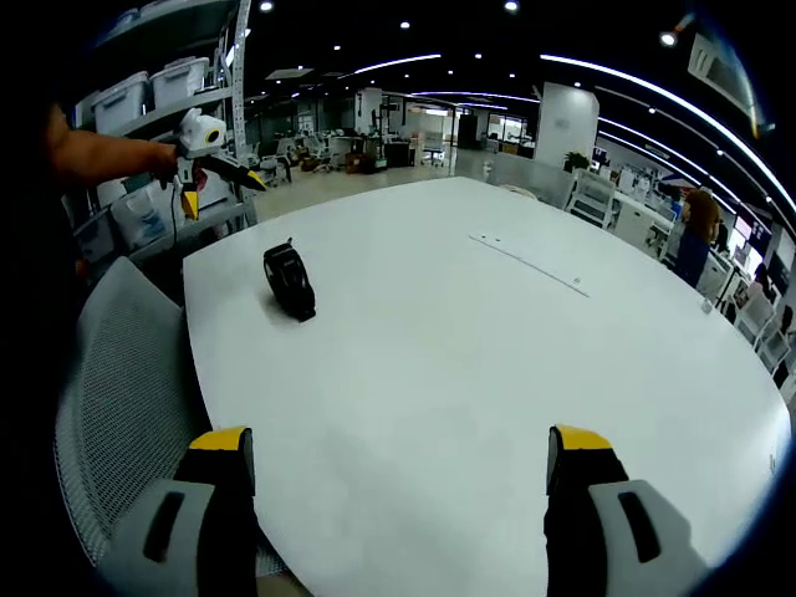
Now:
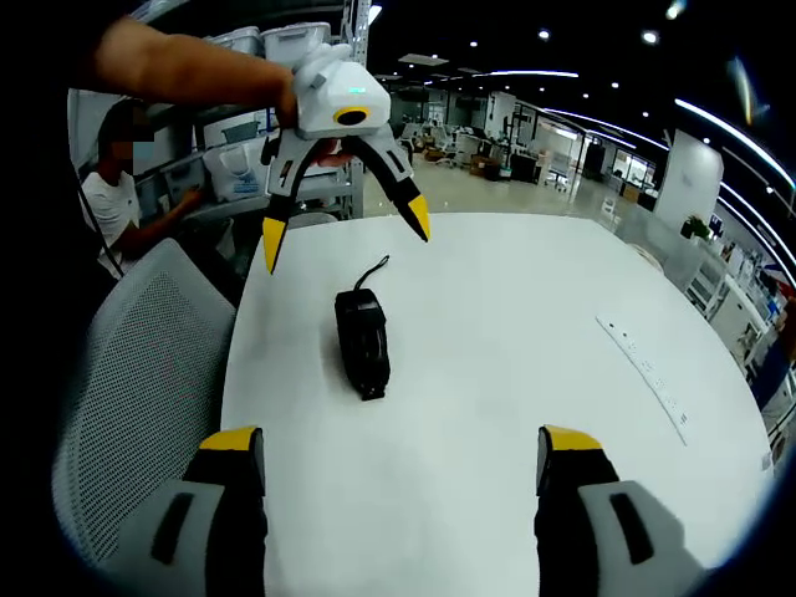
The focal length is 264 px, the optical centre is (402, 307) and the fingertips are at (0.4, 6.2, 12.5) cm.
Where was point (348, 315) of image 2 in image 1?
[274, 258]
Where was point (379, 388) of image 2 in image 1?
[311, 309]
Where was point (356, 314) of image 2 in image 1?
[279, 256]
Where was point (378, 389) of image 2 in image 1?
[310, 311]
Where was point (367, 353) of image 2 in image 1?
[294, 281]
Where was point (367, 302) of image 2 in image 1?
[285, 249]
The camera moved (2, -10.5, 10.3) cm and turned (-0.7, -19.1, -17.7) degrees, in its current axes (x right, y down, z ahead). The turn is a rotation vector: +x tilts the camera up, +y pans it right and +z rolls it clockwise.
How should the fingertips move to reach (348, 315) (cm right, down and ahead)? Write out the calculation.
Same point in image 1: (274, 258)
Lens distortion: too large to triangulate
Depth ≈ 23.7 cm
Right of the camera = (x − centre x) × depth ÷ focal length = (348 − 402) × 23.7 ÷ 264 = -4.8 cm
Down from the camera = (y − centre y) × depth ÷ focal length = (315 − 307) × 23.7 ÷ 264 = 0.7 cm
Offset = (right, down, depth) − fingertips = (-4.8, 0.7, 23.7) − (0.4, 6.2, 12.5) = (-5.2, -5.5, 11.2) cm
Between the fingers? no
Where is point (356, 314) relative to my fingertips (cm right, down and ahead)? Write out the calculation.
Same point in image 1: (279, 256)
Lens distortion: too large to triangulate
Depth ≈ 23.7 cm
Right of the camera = (x − centre x) × depth ÷ focal length = (356 − 402) × 23.7 ÷ 264 = -4.1 cm
Down from the camera = (y − centre y) × depth ÷ focal length = (314 − 307) × 23.7 ÷ 264 = 0.6 cm
Offset = (right, down, depth) − fingertips = (-4.1, 0.6, 23.7) − (0.4, 6.2, 12.5) = (-4.5, -5.6, 11.2) cm
Between the fingers? no
